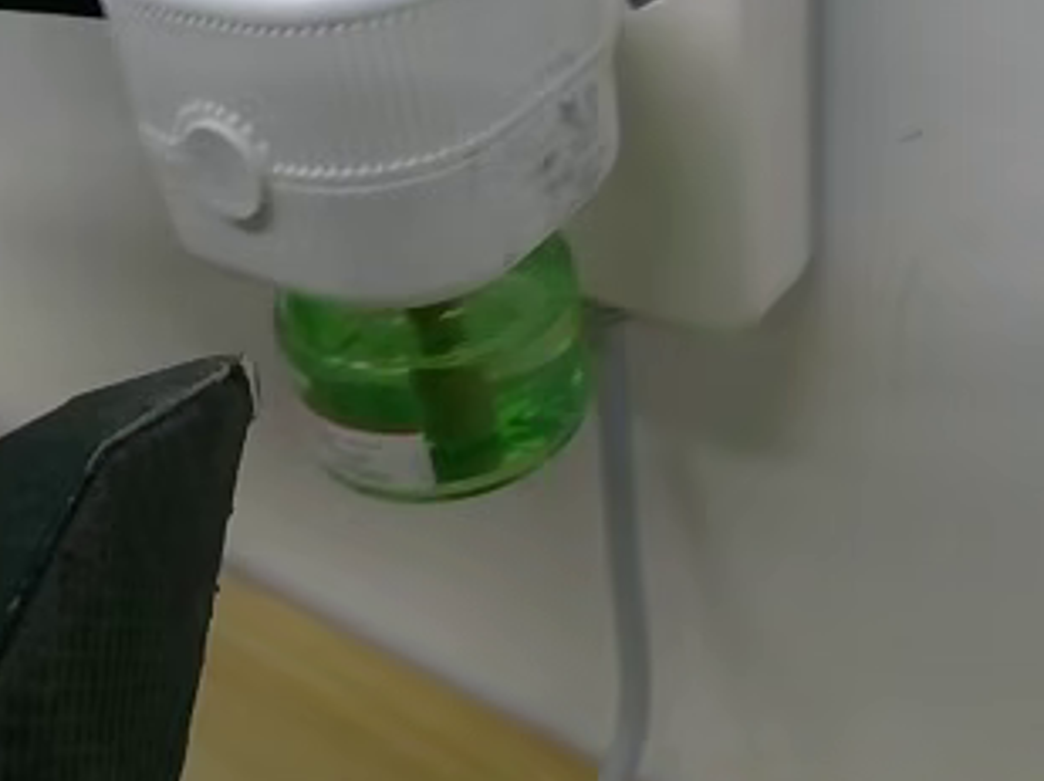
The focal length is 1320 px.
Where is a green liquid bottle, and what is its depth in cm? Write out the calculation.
Location: (434, 387)
Edges: (304, 409), (589, 351)
Apparent span = √((589 - 304)² + (409 - 351)²) = 291 px
Real span ≈ 4.2 cm
Distance = focal length · real span / apparent span = 1320 · 4.2 / 291 = 19.1 cm
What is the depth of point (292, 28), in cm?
13.8
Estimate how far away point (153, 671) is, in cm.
8.2
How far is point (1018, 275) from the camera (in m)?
0.217
